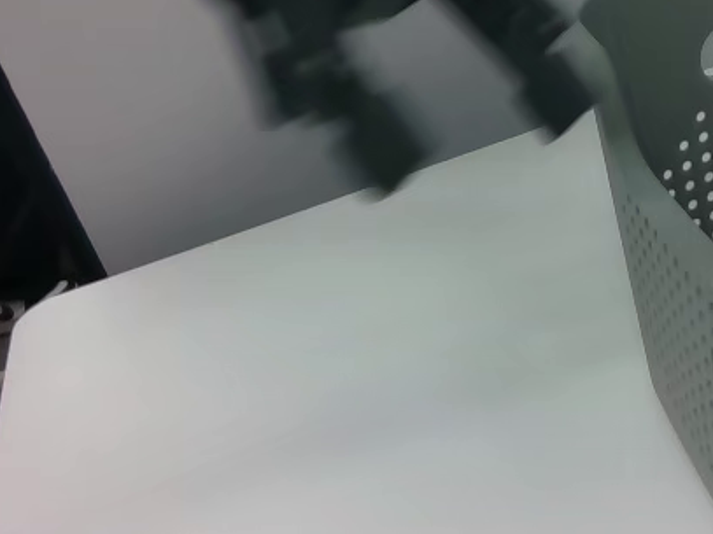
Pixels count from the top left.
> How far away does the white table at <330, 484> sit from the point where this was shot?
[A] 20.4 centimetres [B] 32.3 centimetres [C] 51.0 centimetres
C
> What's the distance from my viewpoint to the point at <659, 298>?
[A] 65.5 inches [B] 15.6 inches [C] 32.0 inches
B
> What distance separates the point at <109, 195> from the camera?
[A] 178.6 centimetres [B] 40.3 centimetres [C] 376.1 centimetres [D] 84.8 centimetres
D
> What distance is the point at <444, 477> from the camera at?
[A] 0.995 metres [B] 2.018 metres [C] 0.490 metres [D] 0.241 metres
C
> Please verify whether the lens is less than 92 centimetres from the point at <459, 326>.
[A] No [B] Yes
B
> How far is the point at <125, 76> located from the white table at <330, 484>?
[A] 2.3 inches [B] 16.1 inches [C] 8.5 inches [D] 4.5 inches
B
